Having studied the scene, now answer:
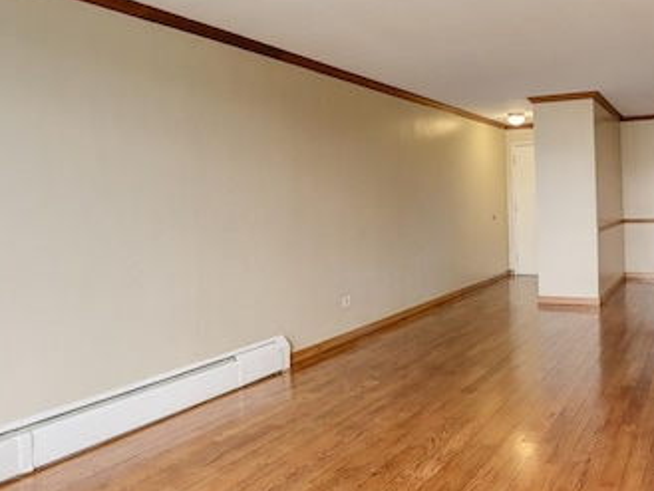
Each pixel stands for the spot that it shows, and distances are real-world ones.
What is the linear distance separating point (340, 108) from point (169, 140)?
1.98 meters

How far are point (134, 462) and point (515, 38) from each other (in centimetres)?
352

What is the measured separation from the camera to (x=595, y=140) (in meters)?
6.54

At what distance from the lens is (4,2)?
9.92ft

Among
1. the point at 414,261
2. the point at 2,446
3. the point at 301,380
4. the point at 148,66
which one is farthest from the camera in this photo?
the point at 414,261

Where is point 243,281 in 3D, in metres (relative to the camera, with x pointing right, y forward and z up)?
(-0.55, 4.40, -0.23)

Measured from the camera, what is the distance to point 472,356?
4853 millimetres

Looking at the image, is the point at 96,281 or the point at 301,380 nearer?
the point at 96,281

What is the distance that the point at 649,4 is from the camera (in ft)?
11.3

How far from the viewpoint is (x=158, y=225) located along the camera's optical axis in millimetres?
3789

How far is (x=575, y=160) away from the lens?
6.56 m

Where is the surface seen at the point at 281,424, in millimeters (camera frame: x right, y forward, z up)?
(-239, 3653, -1000)

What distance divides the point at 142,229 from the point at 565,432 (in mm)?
2566

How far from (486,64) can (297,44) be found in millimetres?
1654

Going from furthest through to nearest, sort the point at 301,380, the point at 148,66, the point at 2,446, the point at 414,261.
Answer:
the point at 414,261 > the point at 301,380 > the point at 148,66 > the point at 2,446

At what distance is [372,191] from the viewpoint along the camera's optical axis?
591cm

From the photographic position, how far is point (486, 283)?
27.9 ft

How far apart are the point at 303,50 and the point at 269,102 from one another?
0.48 meters

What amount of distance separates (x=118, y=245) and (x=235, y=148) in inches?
44.8

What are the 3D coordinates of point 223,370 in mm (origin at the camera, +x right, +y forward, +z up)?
(-644, 4186, -794)

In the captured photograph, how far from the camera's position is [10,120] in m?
3.07

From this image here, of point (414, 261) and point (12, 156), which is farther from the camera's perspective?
point (414, 261)

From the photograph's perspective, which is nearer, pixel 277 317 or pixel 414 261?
pixel 277 317
